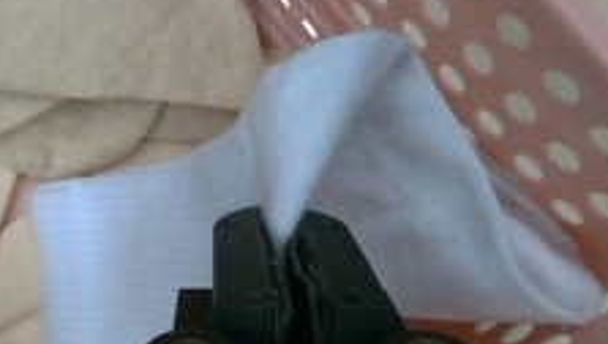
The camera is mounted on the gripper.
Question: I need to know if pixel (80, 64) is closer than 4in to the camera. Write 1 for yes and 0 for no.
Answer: 0

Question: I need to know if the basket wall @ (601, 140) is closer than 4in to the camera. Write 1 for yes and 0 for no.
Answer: 0

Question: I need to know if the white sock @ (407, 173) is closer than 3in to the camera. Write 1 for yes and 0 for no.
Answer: 0

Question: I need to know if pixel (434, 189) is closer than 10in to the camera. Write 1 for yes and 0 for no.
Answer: 1

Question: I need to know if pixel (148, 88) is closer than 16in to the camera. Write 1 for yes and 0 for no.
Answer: 1

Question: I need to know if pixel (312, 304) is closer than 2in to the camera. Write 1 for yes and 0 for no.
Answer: 0

